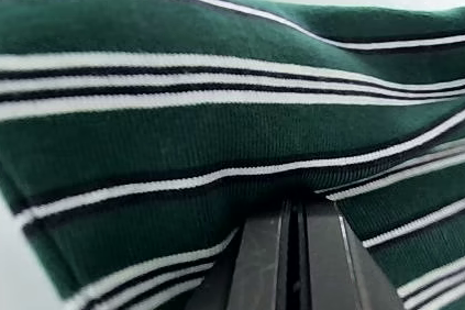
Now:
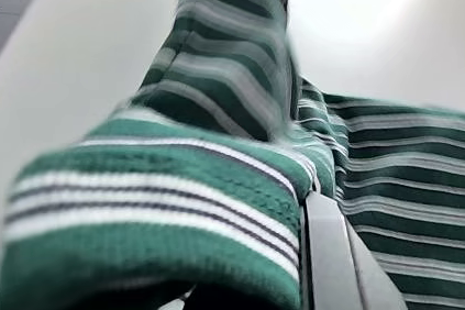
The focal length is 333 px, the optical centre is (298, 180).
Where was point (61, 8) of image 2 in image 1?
out of view
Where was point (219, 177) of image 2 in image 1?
moved
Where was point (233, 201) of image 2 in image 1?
moved
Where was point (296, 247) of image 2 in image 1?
moved
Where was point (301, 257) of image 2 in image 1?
moved
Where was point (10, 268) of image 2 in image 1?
on the gripper
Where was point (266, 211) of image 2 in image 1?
moved
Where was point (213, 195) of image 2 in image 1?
moved
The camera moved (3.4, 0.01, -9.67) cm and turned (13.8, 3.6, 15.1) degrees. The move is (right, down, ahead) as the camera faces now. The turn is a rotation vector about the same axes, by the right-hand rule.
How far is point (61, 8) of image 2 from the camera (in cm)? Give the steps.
Match in image 1: out of view, so can't triangulate
Estimated depth ≈ 27.2 cm
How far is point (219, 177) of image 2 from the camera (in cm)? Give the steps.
Match in image 1: it moved, so can't triangulate
Estimated depth ≈ 6.3 cm
